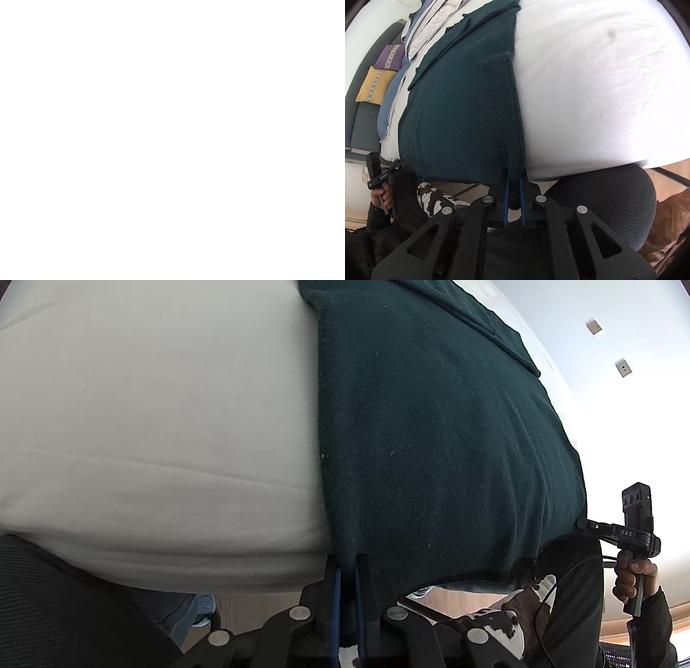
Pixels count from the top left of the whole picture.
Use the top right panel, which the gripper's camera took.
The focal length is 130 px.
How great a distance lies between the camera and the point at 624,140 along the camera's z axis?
78mm

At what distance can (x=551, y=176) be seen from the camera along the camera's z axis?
12.2 cm

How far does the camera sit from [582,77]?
9.7 centimetres

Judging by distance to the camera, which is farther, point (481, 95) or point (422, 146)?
point (422, 146)

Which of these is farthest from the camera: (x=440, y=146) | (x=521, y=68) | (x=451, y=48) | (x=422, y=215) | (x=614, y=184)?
(x=422, y=215)

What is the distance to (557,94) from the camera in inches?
4.26

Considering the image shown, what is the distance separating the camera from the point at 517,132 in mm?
124

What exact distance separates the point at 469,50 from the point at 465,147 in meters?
0.17

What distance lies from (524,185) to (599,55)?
13.3cm

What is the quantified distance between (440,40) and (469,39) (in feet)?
0.81

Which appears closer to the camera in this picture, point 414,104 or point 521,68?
point 521,68

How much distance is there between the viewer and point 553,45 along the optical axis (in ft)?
0.37

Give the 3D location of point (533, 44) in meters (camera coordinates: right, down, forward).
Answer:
(0.022, -0.111, 0.127)

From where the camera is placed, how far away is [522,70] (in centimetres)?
13.0

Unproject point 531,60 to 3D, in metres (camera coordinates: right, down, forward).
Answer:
(0.018, -0.085, 0.125)

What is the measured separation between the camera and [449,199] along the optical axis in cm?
31.1

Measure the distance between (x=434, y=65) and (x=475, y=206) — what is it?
398 mm
